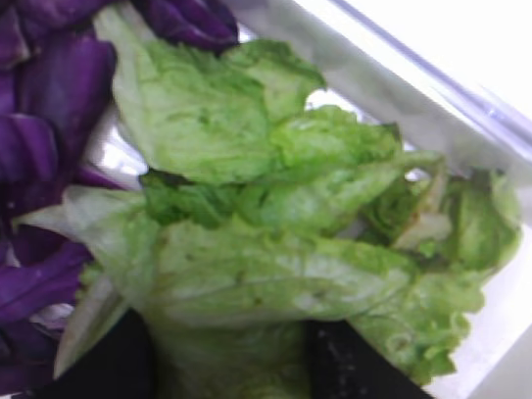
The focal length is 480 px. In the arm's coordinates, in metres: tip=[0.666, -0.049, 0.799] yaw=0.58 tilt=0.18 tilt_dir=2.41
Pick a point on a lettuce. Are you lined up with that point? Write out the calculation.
Lettuce: pixel (242, 269)
Spot straight below the gripper: (234, 346)
Error right in the image ≈ 0.002 m
Error up in the image ≈ 0.029 m
Image right, in the arm's axes = (cos(yaw), sin(yaw)) = (cos(0.58), sin(0.58)) = (0.836, 0.548)
Image up, in the arm's axes = (-sin(yaw), cos(yaw)) = (-0.548, 0.836)
Move = error right × image right + error up × image up = 0.002 × (0.836, 0.548) + 0.029 × (-0.548, 0.836) = (-0.014, 0.025) m
Target = tip + move = (0.666, -0.049) + (-0.014, 0.025) = (0.652, -0.024) m
Length of the move = √((-0.014)² + 0.025²) = 0.029 m
Lined up (within 0.02 m)? 0.029 ≥ 0.02, so no
